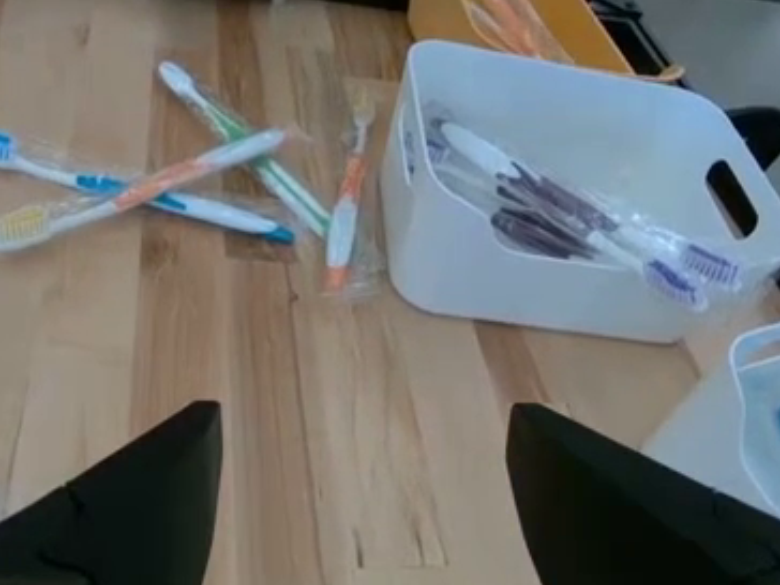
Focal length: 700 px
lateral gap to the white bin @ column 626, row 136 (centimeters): right by 19
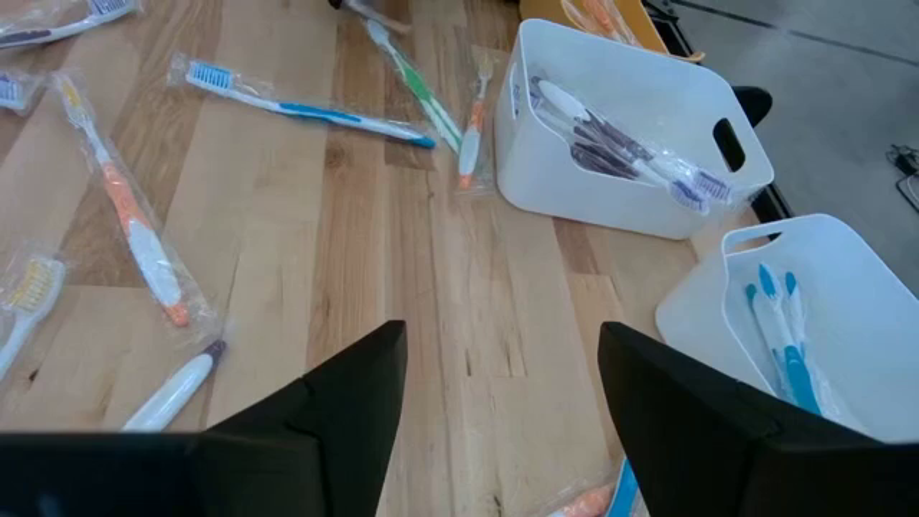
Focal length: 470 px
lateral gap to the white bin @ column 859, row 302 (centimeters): right by 27
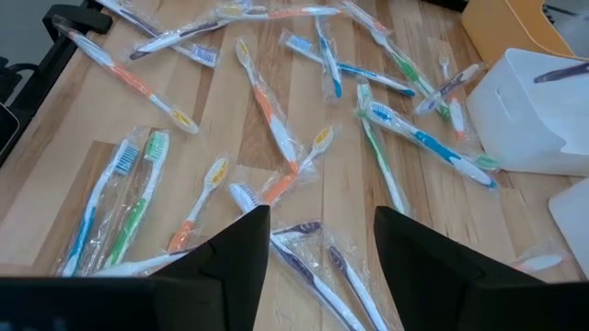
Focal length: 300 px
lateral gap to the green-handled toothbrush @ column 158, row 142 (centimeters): left by 14
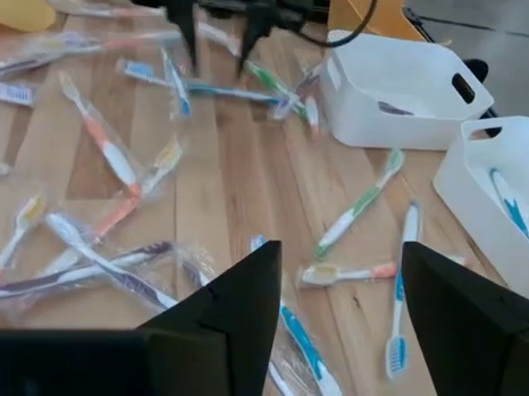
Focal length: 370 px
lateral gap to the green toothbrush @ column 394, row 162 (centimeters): right by 9
